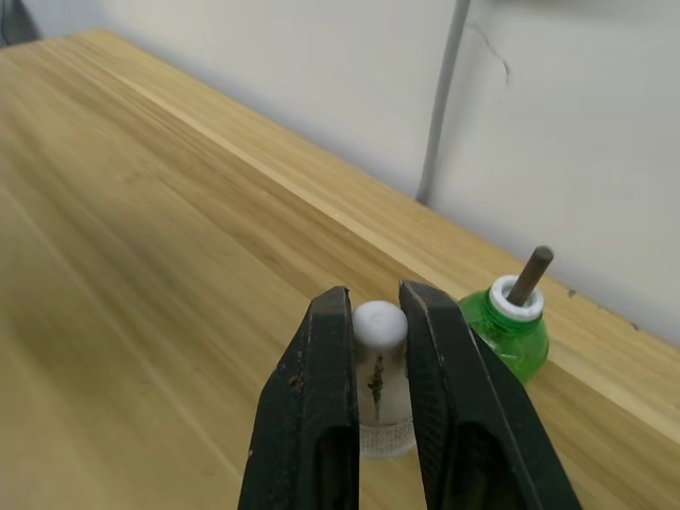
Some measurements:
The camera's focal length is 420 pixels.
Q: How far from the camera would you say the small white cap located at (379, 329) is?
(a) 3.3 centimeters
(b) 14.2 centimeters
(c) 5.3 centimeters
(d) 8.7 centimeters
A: (d)
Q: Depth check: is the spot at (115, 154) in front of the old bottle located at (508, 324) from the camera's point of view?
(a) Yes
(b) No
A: (b)
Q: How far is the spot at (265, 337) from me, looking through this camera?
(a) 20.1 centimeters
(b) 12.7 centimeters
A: (a)
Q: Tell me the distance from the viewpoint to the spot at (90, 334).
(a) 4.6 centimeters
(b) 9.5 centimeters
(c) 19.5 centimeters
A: (c)
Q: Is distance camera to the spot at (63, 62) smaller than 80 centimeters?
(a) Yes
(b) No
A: (a)
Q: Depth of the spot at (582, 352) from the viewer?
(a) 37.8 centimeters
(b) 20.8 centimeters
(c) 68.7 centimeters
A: (b)
